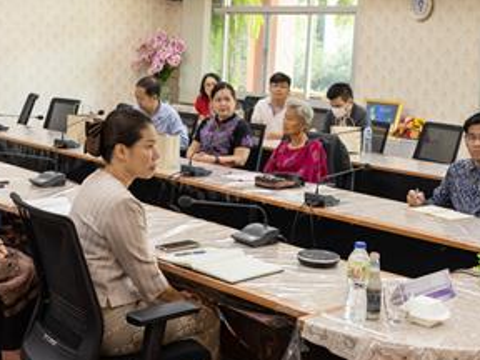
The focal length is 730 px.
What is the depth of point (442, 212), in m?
3.86
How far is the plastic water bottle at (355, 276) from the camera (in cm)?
235.9
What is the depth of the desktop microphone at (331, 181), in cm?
394.7
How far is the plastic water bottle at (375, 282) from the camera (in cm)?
220.3
